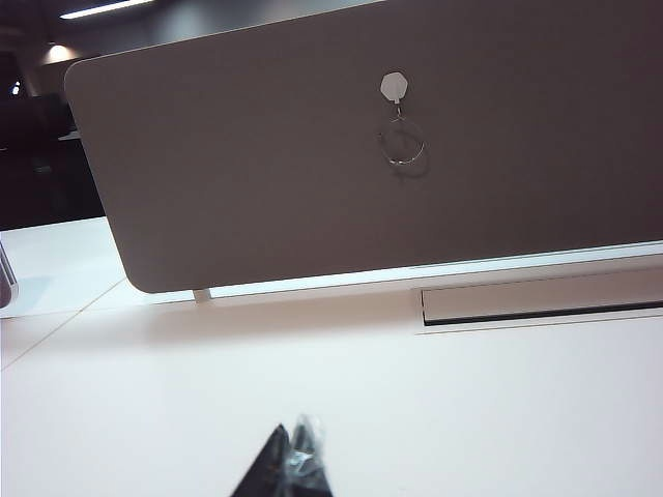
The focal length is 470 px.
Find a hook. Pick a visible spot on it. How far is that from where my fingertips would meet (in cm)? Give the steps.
Where the fingertips would meet: at (293, 430), depth: about 9.6 cm
Hook: at (395, 87), depth: about 55.2 cm
Ahead = object depth - fingertip depth = 55.2 - 9.6 = 45.6 cm
Right of the fingertips: about 7.7 cm
Down from the fingertips: about -22.4 cm
Straight-line distance = sqrt(ahead^2 + right^2 + down^2) = sqrt(45.6^2 + 7.7^2 + (-22.4)^2) = 51.4 cm
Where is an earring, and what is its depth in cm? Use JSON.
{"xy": [403, 141], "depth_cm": 57.3}
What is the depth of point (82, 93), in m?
0.60
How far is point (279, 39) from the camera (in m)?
0.55
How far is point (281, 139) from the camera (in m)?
0.59
